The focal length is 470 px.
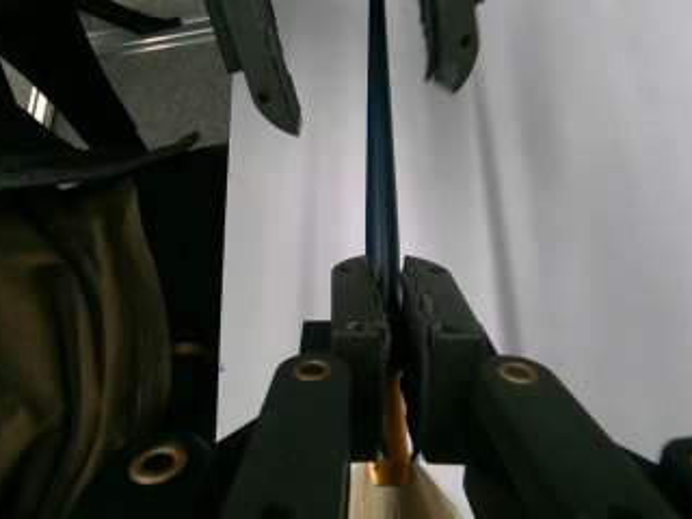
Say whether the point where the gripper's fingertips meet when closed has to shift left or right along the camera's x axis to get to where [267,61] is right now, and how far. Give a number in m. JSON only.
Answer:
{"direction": "left", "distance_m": 0.026}

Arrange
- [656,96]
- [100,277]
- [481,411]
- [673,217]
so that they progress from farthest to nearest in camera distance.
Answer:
[100,277], [656,96], [673,217], [481,411]

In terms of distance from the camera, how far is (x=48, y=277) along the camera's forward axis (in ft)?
1.054

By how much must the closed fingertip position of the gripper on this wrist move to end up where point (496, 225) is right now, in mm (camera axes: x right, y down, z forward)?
(67, -23, 120)

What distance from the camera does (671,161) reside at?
8.93 inches

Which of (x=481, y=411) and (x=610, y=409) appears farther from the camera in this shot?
(x=610, y=409)

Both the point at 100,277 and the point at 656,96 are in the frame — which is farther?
the point at 100,277

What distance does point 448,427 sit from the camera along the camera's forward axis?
75 millimetres

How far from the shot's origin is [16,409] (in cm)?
28.3

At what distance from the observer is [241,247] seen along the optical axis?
25.4 centimetres

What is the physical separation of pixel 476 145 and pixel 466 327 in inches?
7.60

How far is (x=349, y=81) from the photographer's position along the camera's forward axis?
27.4 cm

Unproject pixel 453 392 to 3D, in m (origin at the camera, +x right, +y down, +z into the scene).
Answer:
(0.017, 0.021, 0.074)

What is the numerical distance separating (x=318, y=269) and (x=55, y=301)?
0.204 meters

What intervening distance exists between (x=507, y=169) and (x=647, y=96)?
0.265ft

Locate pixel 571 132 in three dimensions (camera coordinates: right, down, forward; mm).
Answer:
(115, -65, 241)

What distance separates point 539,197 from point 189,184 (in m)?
0.297

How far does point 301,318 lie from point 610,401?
0.142m

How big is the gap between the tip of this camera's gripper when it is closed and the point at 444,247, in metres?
0.129

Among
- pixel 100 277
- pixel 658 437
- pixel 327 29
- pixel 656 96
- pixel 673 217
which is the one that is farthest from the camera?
pixel 100 277

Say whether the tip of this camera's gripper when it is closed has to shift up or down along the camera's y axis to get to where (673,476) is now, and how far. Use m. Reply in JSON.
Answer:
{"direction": "down", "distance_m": 0.019}

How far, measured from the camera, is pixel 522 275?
22.2 centimetres

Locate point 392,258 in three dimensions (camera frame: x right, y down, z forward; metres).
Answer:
(0.009, 0.000, 0.096)

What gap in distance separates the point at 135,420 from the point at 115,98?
33.1cm

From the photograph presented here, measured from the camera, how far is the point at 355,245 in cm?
24.2

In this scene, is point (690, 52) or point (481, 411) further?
point (690, 52)

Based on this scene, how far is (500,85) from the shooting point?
0.257m
